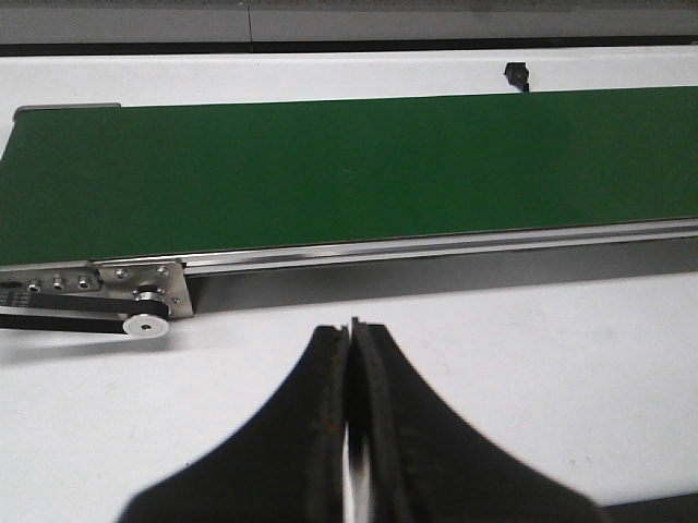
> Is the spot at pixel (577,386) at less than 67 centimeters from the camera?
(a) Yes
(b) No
a
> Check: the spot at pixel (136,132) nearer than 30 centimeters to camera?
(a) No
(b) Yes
a
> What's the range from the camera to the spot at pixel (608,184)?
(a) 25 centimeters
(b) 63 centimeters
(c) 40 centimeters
c
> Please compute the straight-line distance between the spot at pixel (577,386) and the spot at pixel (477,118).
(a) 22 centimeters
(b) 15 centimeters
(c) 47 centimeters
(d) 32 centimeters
a
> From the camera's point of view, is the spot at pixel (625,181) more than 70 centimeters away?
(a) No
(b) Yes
a
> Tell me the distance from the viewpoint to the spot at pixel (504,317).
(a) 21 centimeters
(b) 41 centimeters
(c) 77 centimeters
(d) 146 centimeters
b
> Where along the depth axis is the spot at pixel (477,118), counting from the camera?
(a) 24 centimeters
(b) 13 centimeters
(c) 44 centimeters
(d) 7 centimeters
c
